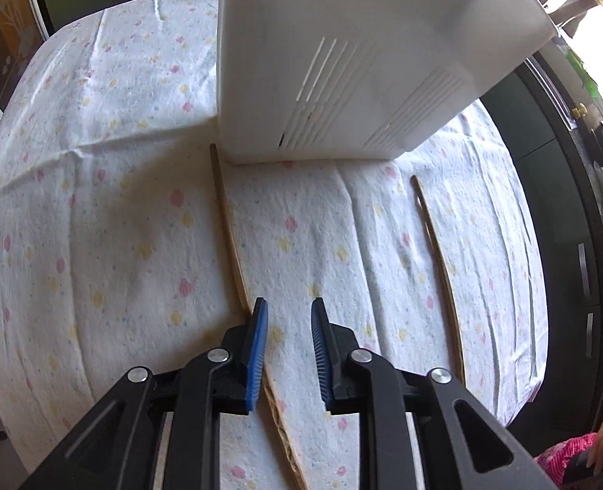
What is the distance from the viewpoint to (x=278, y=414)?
125mm

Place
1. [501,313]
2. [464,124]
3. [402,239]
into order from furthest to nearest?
1. [464,124]
2. [501,313]
3. [402,239]

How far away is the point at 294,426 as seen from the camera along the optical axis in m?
0.125

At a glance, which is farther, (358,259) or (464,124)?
(464,124)

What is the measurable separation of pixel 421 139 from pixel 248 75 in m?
0.125

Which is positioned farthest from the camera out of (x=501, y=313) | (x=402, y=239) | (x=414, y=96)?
(x=501, y=313)

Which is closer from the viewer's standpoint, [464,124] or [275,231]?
[275,231]

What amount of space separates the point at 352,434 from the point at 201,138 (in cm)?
21.2

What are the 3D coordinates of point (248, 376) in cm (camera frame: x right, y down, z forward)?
(-1.6, 4.1, 7.2)

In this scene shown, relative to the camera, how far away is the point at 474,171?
21.8cm

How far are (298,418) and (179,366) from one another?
7.3 cm

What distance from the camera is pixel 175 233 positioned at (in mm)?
131

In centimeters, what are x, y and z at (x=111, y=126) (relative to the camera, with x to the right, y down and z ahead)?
(-12.9, -8.2, 13.0)

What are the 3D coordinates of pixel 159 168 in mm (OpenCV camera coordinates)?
(-84, -45, 135)

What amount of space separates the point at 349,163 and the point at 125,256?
5.99 inches

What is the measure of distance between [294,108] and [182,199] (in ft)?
0.260

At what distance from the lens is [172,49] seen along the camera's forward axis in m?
0.157

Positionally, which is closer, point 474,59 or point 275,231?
point 474,59

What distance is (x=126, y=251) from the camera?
121mm

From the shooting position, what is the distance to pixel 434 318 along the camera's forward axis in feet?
0.546

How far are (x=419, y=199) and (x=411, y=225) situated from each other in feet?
0.078

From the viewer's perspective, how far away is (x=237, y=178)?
0.147 metres

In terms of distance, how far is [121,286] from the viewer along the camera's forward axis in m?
0.116
